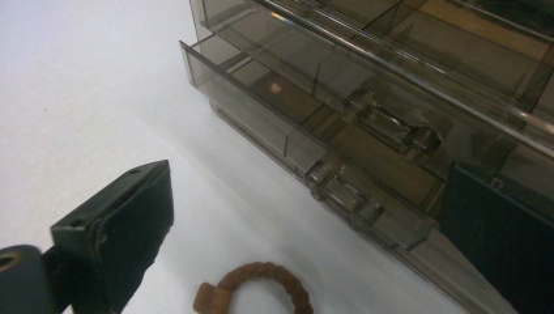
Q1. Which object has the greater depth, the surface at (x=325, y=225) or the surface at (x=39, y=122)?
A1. The surface at (x=39, y=122).

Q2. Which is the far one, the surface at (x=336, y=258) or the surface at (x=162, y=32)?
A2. The surface at (x=162, y=32) is the farther one.

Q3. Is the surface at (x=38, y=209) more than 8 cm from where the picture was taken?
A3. Yes

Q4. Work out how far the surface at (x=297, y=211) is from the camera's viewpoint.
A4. Around 17.3 cm.

